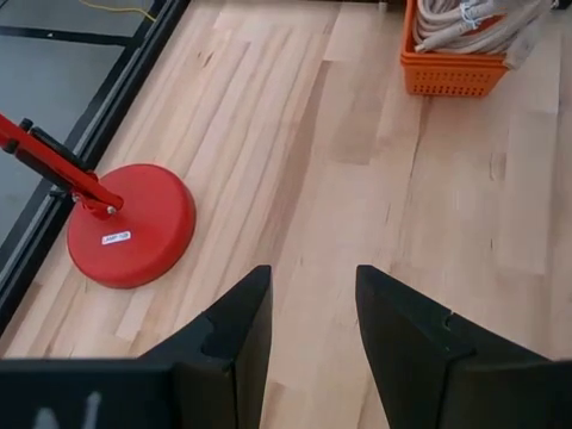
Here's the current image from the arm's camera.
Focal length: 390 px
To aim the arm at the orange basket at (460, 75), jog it 18.0cm right and 5.9cm up.
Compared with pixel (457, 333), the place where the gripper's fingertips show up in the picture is higher.
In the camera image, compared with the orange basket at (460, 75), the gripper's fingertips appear lower.
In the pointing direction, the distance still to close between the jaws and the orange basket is 34.2cm.
